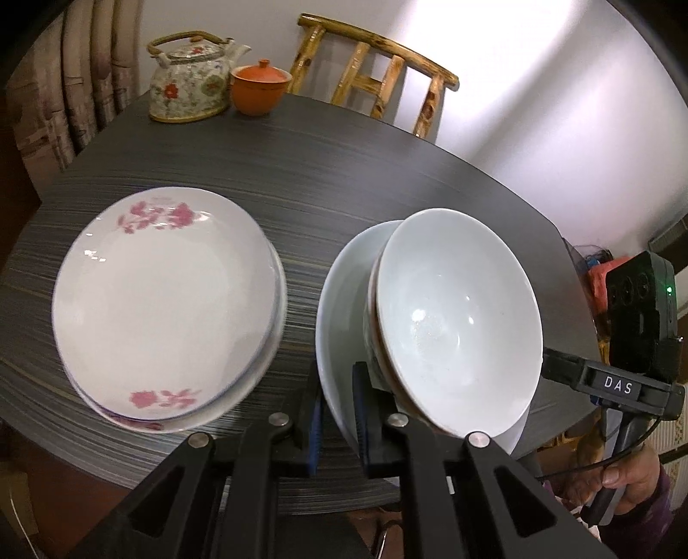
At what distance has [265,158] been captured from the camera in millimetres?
279

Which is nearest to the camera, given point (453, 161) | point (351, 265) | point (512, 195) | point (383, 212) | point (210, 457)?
point (210, 457)

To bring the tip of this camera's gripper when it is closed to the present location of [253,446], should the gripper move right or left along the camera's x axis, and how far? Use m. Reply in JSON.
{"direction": "left", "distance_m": 0.025}

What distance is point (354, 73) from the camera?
0.444 meters

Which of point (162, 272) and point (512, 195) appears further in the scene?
point (512, 195)

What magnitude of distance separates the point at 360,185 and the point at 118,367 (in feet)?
1.039

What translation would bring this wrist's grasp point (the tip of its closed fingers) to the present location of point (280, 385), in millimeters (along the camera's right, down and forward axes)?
(-42, 30, 50)

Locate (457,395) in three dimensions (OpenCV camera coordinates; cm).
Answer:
(6.1, 5.1, 11.9)

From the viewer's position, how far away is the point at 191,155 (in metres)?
0.243

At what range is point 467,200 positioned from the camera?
421mm

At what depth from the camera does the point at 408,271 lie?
0.129 meters

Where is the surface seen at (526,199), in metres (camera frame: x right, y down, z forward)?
(0.710, -0.365, 0.767)

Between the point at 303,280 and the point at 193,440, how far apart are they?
172 millimetres

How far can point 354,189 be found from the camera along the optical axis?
1.005ft

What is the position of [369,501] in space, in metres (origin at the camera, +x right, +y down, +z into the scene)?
(0.023, 0.160, 0.159)

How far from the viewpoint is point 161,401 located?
0.387 feet

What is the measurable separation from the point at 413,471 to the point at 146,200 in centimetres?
23.7

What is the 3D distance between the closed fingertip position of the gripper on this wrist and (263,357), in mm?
50

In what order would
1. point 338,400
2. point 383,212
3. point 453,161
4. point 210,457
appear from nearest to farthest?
point 210,457 < point 338,400 < point 383,212 < point 453,161

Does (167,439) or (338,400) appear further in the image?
(167,439)

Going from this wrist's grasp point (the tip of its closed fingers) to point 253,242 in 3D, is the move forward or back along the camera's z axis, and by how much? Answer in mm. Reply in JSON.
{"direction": "forward", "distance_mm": 45}

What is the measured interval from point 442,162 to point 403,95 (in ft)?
0.913

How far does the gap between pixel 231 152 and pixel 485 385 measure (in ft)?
1.114

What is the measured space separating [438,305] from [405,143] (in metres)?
0.421

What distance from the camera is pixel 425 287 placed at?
139 millimetres

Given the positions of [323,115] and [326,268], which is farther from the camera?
[323,115]

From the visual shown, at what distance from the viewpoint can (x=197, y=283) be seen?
173 millimetres
